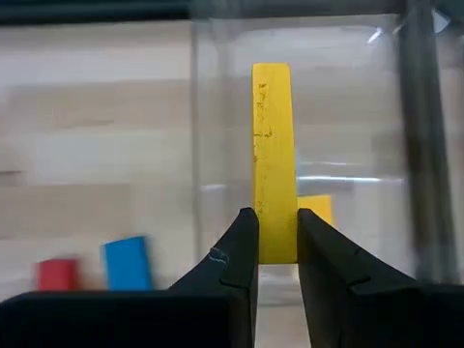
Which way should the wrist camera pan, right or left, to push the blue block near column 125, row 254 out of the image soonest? right
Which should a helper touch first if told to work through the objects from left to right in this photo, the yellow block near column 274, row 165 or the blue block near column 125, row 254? the blue block
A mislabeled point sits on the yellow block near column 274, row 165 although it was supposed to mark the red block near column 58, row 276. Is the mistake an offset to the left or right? right
